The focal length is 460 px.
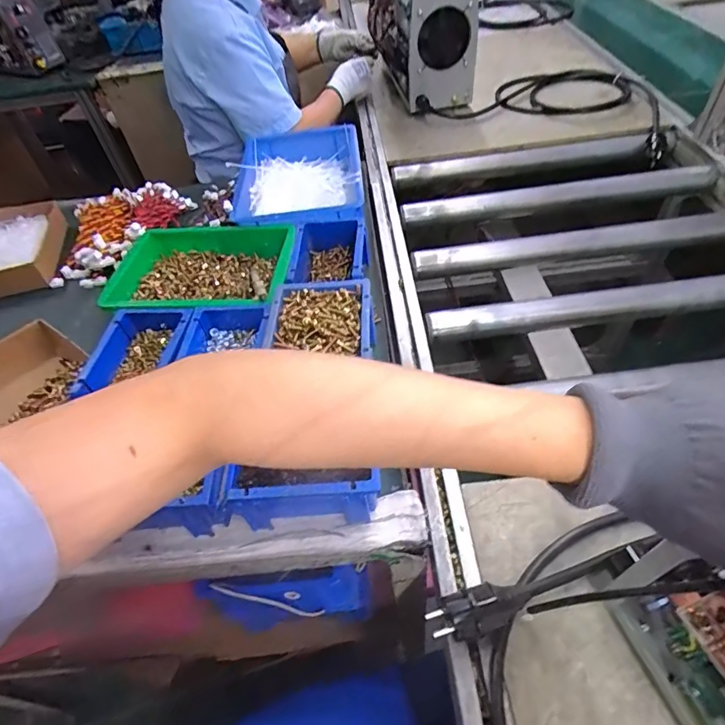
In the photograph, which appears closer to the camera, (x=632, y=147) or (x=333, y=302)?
(x=333, y=302)

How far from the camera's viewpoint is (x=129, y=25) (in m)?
1.595

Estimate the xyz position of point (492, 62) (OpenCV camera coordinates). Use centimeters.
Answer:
(33.6, -77.7, 119.0)

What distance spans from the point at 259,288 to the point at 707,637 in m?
0.550

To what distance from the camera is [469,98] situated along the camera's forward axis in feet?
3.481

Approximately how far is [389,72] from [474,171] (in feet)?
1.478

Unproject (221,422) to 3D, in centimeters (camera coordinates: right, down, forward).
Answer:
(-6.9, 2.9, 22.4)

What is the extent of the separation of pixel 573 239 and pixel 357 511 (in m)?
0.593

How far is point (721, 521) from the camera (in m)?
0.198

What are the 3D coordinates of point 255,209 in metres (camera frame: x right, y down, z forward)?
(-0.178, -0.255, 0.767)

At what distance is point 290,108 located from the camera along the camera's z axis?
990 millimetres

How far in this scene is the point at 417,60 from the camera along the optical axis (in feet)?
3.310

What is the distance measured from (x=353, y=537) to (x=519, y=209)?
70.2cm

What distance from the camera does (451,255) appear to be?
2.523 ft

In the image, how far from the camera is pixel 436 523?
0.472 meters

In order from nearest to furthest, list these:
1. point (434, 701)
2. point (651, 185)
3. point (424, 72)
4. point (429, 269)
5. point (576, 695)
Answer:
point (576, 695)
point (434, 701)
point (429, 269)
point (651, 185)
point (424, 72)

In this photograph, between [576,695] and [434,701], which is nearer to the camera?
[576,695]

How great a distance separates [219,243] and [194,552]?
458mm

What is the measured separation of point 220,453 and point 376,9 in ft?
4.049

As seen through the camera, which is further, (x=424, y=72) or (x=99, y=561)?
(x=424, y=72)

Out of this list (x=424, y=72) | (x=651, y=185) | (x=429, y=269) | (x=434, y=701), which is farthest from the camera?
(x=424, y=72)

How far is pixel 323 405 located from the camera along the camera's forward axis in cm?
24.0

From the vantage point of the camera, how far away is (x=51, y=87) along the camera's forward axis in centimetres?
158.7
